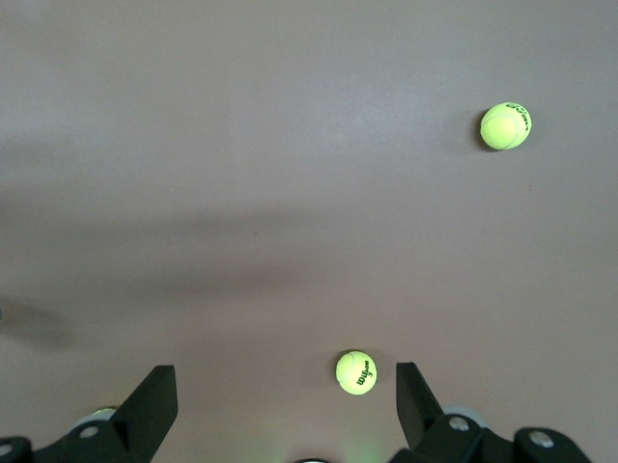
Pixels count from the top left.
What depth would a depth sensor at the camera report for the surface at (124, 274)? Tell me briefly. Approximately 25 inches.
Checking: how far is the surface at (29, 347) from my camera right now? Tell me briefly. Around 26 inches.
dist the surface at (320, 72) to the surface at (465, 223)? Tell me briefly. My estimate is 13 inches.
Does the surface at (320, 72) lie beyond 10 inches of the camera? Yes
What's the range from the camera to the surface at (140, 333)? Tell me briefly. It's about 26 inches away.
Tell me the distance from the viewpoint to the surface at (30, 275). Tell me briefly. I'd say 25 inches.
